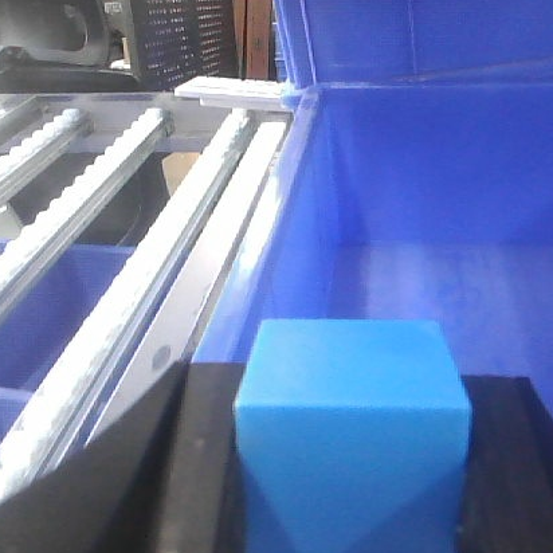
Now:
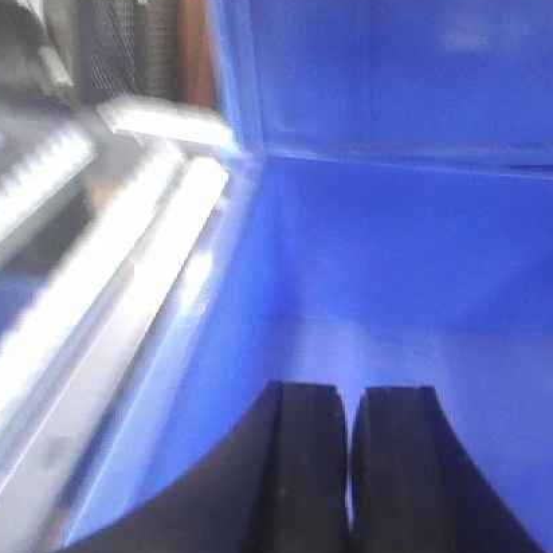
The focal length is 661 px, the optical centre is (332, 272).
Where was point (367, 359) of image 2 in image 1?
[430, 274]
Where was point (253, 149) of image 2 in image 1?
[307, 85]
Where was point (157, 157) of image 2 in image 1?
[218, 118]
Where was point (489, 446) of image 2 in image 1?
[550, 338]
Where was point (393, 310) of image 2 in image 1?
[452, 229]
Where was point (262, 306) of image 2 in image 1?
[328, 228]
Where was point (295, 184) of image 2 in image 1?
[351, 113]
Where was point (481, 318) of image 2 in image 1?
[537, 230]
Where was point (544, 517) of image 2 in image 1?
out of view
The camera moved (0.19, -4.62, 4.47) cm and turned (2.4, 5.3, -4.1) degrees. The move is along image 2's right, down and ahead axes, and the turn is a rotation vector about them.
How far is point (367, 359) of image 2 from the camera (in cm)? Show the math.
Same point in image 1: (430, 274)
Lens distortion: small
Corrected for the turn = (430, 274) rotated by (-2.4, -5.3, 4.1) degrees = (367, 306)
Disparity in y = 306 - 359 = -53 px
Pixels from centre = 306 - 272 = 34 px
Depth = (focal length × move down - pixels from centre × move ahead) / disparity = (661 × (-4.62) - 34 × 4.47) / (-53) = (-3053.82 - 151.98) / (-53) = -3205.8 / (-53) = 60.5 cm
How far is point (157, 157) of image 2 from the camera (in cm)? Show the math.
Same point in image 1: (218, 118)
Lens distortion: small
Corrected for the turn = (218, 118) rotated by (-2.4, -5.3, 4.1) degrees = (166, 134)
Disparity in y = 134 - 157 = -23 px
Pixels from centre = 134 - 272 = -138 px
Depth = (focal length × move down - pixels from centre × move ahead) / disparity = (661 × (-4.62) - (-138) × 4.47) / (-23) = (-3053.82 - (-616.86)) / (-23) = -2436.96 / (-23) = 106.0 cm
